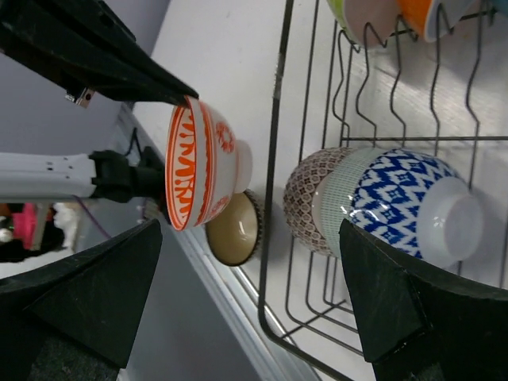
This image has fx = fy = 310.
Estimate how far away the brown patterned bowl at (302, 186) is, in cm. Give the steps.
Actual size ~ 9.7 cm
Opposite edges: (304, 244), (322, 149)
Size in pixels = sqrt((322 - 304)**2 + (244 - 149)**2) = 97 px
Distance from the camera = focal length * actual size / size in pixels = 310 * 9.7 / 97 = 31.0 cm
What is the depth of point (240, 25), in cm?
51.9
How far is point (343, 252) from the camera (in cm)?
14.2
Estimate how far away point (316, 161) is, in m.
0.302
